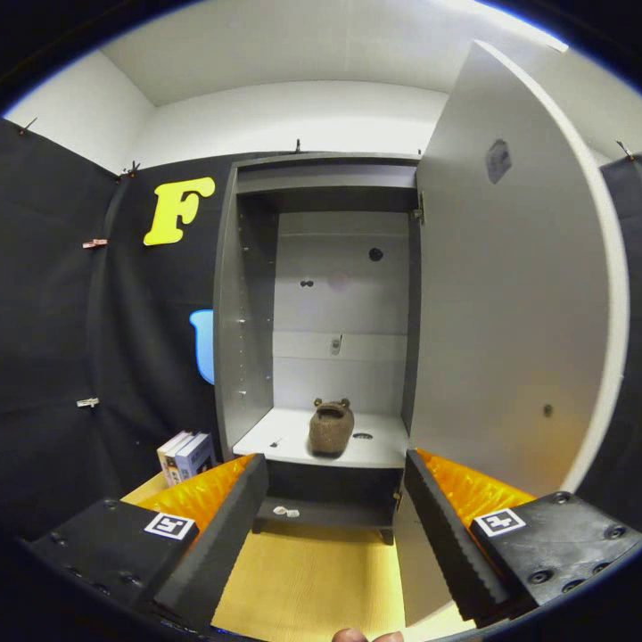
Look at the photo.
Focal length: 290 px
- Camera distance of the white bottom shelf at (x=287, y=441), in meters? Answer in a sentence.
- In camera coordinates, the white bottom shelf at (x=287, y=441) has a depth of 0.549 m.
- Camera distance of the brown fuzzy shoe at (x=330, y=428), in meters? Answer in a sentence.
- In camera coordinates, the brown fuzzy shoe at (x=330, y=428) has a depth of 0.501 m.
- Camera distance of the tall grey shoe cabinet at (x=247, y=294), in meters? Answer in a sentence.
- In camera coordinates, the tall grey shoe cabinet at (x=247, y=294) has a depth of 0.578 m.
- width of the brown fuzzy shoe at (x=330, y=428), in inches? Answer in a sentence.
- The real-world width of the brown fuzzy shoe at (x=330, y=428) is close to 3.3 in.
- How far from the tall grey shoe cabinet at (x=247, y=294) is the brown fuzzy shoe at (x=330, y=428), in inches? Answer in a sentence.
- A string stretched from the brown fuzzy shoe at (x=330, y=428) to the tall grey shoe cabinet at (x=247, y=294) would measure 13.6 in.
